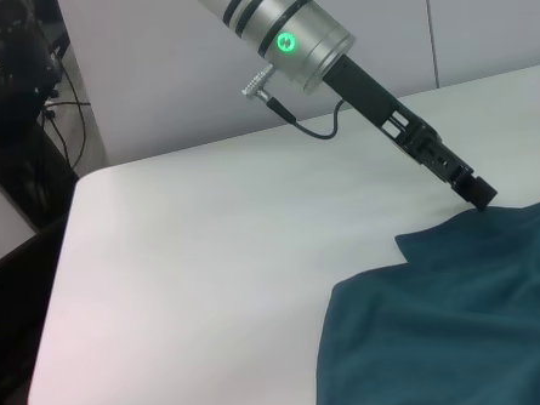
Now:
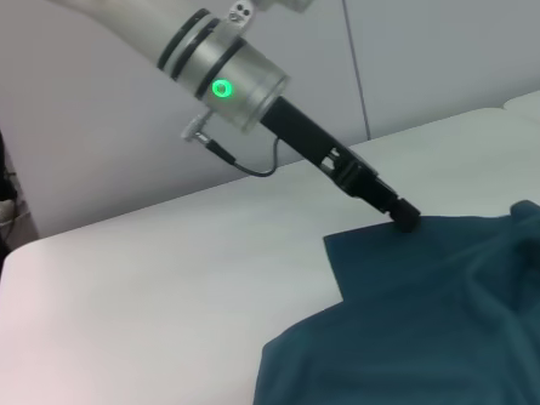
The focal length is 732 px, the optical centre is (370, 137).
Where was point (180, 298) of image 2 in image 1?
[248, 233]
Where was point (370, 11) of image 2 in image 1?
out of view
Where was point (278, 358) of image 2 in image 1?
[347, 298]
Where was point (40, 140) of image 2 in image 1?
[116, 70]
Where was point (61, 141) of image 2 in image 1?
[136, 73]
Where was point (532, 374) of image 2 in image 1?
out of view
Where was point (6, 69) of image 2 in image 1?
out of view
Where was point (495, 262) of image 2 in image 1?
out of view
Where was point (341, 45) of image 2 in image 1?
out of view
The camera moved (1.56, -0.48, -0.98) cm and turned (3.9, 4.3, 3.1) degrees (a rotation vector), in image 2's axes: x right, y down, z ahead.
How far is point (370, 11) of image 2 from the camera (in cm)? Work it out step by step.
Match in image 1: out of view, so can't triangulate
Estimated depth ≈ 88.5 cm
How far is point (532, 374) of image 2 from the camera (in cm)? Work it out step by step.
Match in image 1: out of view, so can't triangulate
Estimated depth ≈ 42.5 cm
